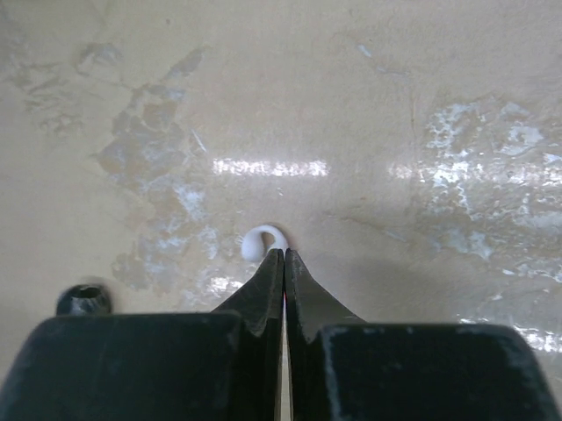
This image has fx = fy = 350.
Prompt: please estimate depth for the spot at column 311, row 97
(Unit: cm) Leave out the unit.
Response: 19.4

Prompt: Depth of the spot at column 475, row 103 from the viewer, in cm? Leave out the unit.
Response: 16.3

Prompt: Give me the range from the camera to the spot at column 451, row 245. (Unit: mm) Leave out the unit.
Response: 167

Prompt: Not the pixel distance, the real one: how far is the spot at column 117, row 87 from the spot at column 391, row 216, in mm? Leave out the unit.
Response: 216

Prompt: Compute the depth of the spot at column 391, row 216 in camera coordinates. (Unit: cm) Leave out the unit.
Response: 17.8

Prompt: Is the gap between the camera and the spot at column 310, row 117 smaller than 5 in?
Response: no

